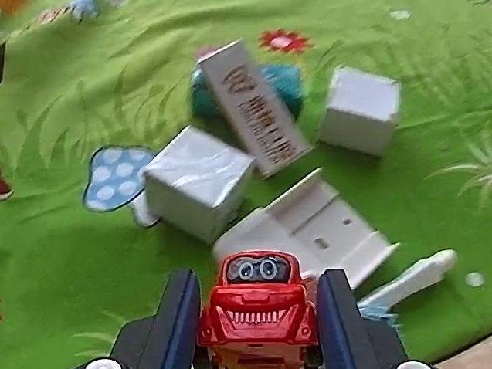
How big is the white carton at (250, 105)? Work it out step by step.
Actual span ≈ 8.0 cm
Edge pixels: (216, 50), (288, 164)
Span in the image = √((288 - 216)² + (164 - 50)²) = 135 px
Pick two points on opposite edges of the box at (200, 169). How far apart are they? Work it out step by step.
Actual span ≈ 5.1 cm
Edge pixels: (172, 224), (217, 139)
Span in the image = √((217 - 172)² + (224 - 139)²) = 96 px
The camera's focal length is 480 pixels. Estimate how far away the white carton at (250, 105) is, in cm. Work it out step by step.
Distance = focal length · actual span / span in the image = 480 · 8.0 / 135 = 28.4 cm
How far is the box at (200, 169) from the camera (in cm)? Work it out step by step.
Distance = focal length · actual span / span in the image = 480 · 5.1 / 96 = 25.5 cm
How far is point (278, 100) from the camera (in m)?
0.276
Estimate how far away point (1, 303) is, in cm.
20.1
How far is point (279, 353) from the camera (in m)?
0.105
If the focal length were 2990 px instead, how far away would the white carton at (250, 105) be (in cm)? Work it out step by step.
Distance = focal length · actual span / span in the image = 2990 · 8.0 / 135 = 177.2 cm
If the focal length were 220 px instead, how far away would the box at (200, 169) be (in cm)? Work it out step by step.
Distance = focal length · actual span / span in the image = 220 · 5.1 / 96 = 11.7 cm
